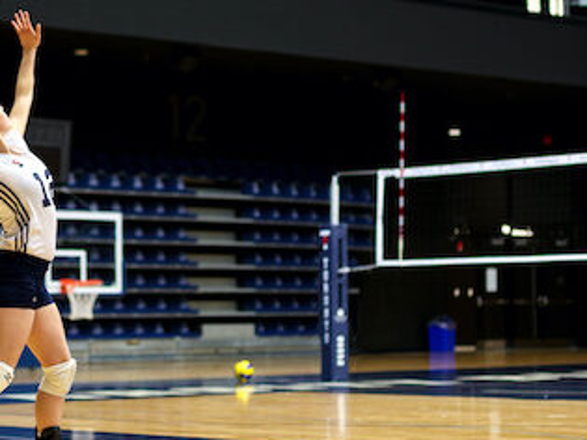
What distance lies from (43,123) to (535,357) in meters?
7.36

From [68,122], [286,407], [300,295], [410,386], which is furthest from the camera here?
[300,295]

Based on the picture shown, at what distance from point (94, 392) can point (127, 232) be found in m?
9.11

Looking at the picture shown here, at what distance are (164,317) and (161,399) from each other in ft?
34.4

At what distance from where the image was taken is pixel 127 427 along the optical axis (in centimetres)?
757

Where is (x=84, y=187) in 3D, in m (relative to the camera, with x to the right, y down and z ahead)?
(-2.96, -0.46, 19.68)

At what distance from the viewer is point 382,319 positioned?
2220 cm

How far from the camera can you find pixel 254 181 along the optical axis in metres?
22.1

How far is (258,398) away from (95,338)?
30.9 feet

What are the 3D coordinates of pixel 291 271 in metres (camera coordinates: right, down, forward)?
(-0.03, 0.84, 22.96)

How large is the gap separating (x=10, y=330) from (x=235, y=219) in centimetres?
1706

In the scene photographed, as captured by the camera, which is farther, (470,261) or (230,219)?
(230,219)

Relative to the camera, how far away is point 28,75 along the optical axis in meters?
5.26

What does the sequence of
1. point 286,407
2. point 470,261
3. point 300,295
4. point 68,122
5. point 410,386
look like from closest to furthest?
point 286,407, point 410,386, point 470,261, point 68,122, point 300,295

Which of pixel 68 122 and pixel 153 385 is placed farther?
pixel 68 122

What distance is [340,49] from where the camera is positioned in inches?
737

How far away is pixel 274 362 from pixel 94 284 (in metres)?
2.82

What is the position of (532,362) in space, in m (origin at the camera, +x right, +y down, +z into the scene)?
(2.86, 1.72, 17.13)

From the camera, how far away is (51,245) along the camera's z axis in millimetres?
4899

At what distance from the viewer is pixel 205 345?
70.0ft

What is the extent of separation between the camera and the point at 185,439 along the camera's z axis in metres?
6.86

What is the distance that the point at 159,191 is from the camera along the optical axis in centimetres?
2073
